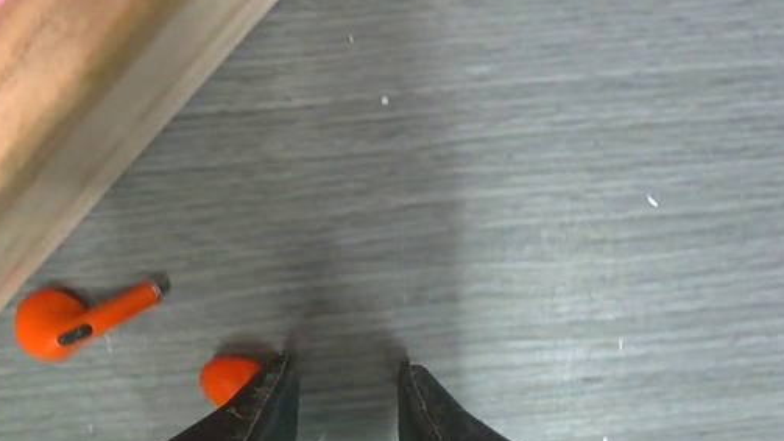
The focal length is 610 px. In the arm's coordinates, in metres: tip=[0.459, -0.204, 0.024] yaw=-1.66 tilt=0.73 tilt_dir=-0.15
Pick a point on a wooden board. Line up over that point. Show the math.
Wooden board: at (123, 19)
Going straight down, the gripper lands at: (344, 369)
Gap right in the image ≈ -0.034 m
Gap up in the image ≈ 0.065 m
Image right, in the arm's axes = (cos(yaw), sin(yaw)) = (cos(-1.66), sin(-1.66)) = (-0.089, -0.996)
Image up, in the arm's axes = (-sin(yaw), cos(yaw)) = (0.996, -0.089)
Move = gap right × image right + gap up × image up = -0.034 × (-0.089, -0.996) + 0.065 × (0.996, -0.089) = (0.068, 0.028) m
Goal = tip + move = (0.459, -0.204) + (0.068, 0.028) = (0.527, -0.176) m
Distance to move = √(0.068² + 0.028²) = 0.074 m
Lined up before moving (within 0.02 m)? 0.074 ≥ 0.02, so no
